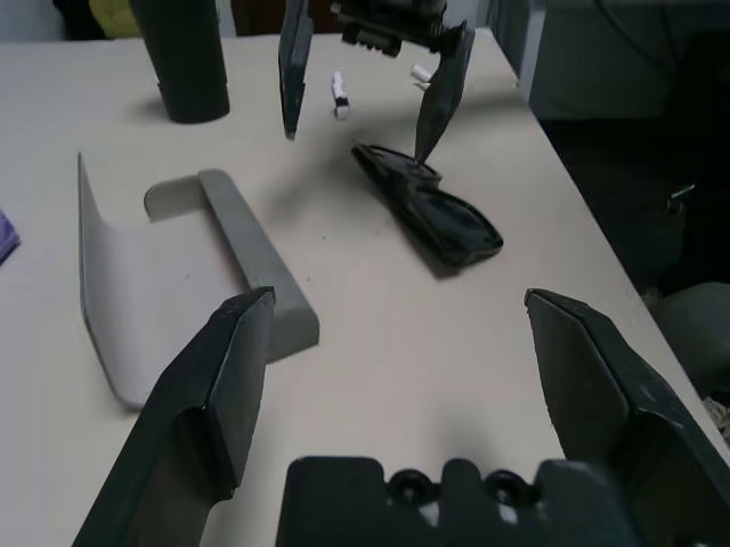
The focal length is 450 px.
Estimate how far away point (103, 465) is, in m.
0.17
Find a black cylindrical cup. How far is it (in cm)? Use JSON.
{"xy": [180, 34], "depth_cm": 38.9}
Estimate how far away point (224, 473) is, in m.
0.09
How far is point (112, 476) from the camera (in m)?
0.07
